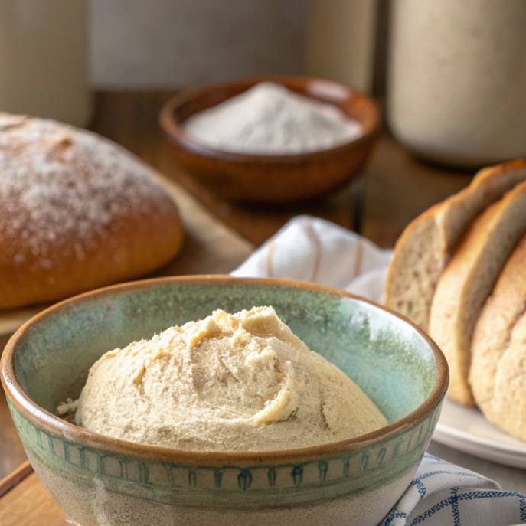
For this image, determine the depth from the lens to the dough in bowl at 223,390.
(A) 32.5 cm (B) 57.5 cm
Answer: B
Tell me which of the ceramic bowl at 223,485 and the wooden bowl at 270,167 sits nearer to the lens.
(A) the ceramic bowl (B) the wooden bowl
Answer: A
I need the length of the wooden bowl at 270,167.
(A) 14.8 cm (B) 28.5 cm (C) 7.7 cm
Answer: A
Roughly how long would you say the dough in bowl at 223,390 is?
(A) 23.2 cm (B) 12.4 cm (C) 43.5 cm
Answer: B
